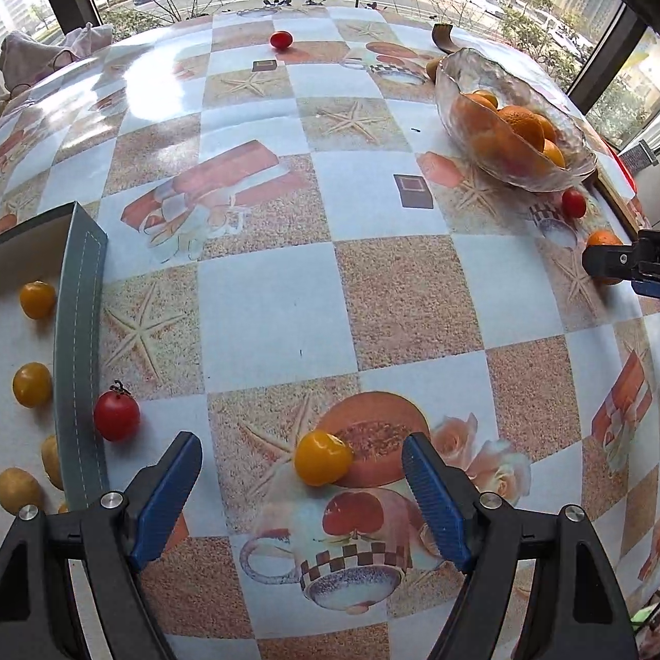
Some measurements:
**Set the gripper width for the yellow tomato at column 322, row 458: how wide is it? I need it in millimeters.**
It's about 21 millimeters across.

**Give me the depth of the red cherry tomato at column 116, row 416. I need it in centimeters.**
11.3 centimeters.

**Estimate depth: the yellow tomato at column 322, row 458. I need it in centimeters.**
I'd estimate 11.1 centimeters.

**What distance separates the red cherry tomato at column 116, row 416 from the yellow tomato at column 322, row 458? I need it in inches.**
Close to 3.3 inches.

